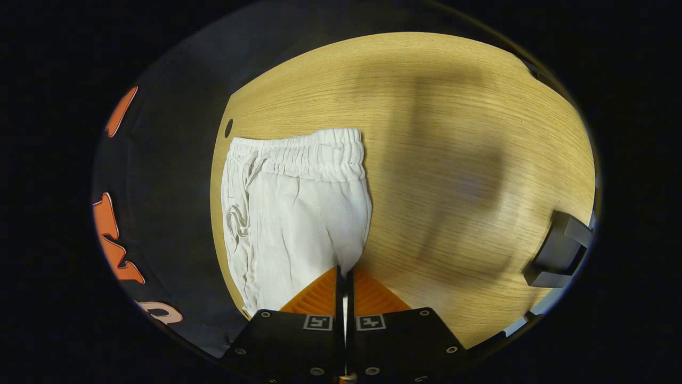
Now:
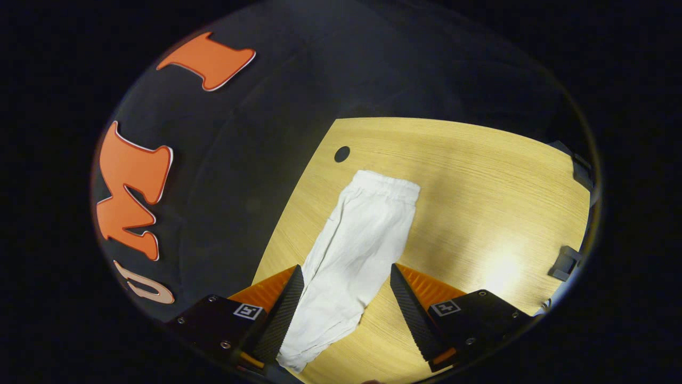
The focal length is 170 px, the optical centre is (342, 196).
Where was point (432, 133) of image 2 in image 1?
[289, 71]
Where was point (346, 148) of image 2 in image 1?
[231, 120]
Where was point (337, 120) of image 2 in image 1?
[232, 95]
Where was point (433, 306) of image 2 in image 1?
on the gripper
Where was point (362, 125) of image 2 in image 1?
[243, 92]
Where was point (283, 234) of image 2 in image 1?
[216, 222]
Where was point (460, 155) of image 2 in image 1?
[311, 81]
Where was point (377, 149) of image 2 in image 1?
[247, 112]
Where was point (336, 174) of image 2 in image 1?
[226, 151]
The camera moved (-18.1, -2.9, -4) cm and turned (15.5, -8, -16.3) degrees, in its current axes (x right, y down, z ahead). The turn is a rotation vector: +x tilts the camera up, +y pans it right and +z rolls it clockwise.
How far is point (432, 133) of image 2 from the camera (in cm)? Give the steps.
Same point in image 1: (289, 71)
Lens distortion: too large to triangulate
Estimated depth ≈ 29.3 cm
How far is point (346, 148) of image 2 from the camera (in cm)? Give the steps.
Same point in image 1: (231, 120)
Lens distortion: too large to triangulate
Estimated depth ≈ 45.2 cm
